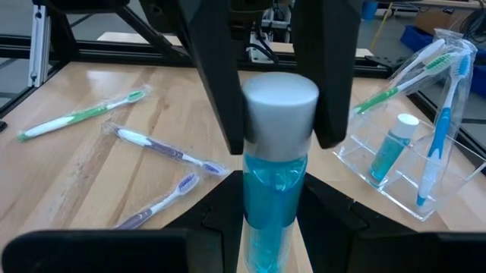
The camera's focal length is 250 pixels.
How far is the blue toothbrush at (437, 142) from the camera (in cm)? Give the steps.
Actual size: about 17.8 cm
Edge pixels: (418, 205), (465, 53)
Apparent size = sqrt((465 - 418)^2 + (205 - 53)^2) = 159 px
Distance from the camera = focal length * actual size / apparent size = 250 * 17.8 / 159 = 28.0 cm
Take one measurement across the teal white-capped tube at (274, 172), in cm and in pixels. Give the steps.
Actual size: about 2.0 cm
Edge pixels: (243, 172), (304, 172)
Apparent size = 304 - 243 = 61 px
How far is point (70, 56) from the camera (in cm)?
51.4
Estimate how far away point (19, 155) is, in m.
0.32
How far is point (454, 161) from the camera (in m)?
0.37
